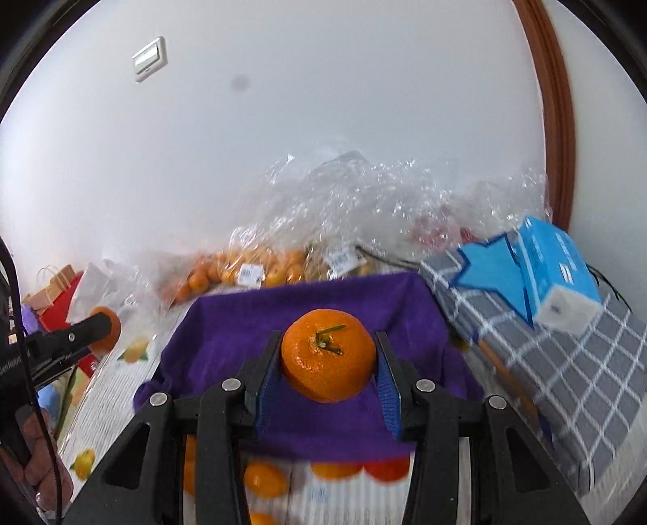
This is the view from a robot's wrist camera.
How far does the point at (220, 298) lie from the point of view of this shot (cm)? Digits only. 34.3
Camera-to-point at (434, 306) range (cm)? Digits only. 24.7
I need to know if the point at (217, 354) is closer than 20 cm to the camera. Nope.
